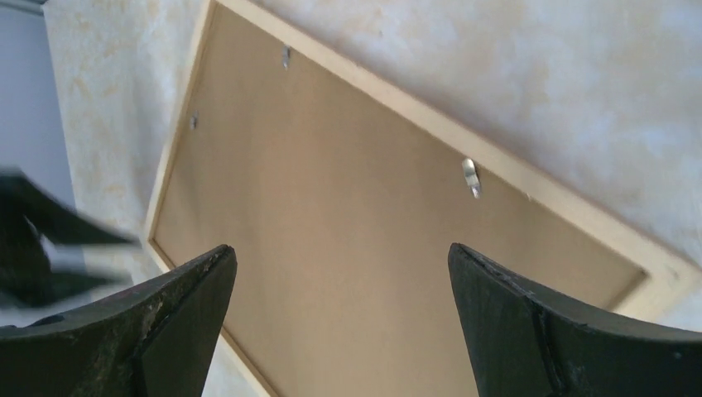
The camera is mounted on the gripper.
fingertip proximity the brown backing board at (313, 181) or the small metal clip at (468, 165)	the small metal clip
